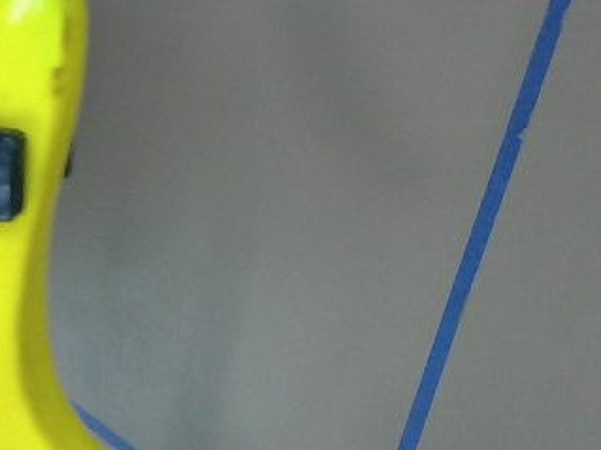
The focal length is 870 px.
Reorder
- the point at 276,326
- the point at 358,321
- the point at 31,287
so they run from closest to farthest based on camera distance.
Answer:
the point at 31,287 < the point at 358,321 < the point at 276,326

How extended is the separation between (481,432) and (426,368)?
0.042 m

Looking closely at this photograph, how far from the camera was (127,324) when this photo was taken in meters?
0.591

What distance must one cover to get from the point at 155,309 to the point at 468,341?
224 millimetres

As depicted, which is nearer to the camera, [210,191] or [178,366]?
[210,191]

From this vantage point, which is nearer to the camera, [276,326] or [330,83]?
[330,83]

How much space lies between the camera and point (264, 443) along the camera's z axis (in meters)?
0.531

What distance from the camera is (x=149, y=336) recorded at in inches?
22.83

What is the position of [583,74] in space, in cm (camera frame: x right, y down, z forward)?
(12.8, -6.8, 38.7)

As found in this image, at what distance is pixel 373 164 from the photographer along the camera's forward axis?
459 millimetres

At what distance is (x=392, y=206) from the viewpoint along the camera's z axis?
1.493ft

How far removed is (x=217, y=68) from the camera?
515 mm

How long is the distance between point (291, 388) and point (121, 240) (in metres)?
0.160

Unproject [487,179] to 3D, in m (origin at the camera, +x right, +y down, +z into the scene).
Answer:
(0.091, -0.022, 0.422)

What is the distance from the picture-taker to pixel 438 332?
449 mm

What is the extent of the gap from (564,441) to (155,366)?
0.276m

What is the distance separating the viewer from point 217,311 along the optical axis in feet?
1.771

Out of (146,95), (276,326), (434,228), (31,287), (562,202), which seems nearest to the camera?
(31,287)

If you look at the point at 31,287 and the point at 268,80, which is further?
the point at 268,80

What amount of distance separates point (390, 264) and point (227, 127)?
0.439 feet

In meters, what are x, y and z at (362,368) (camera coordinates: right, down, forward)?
(0.034, 0.079, 0.480)

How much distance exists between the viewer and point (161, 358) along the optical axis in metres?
0.576
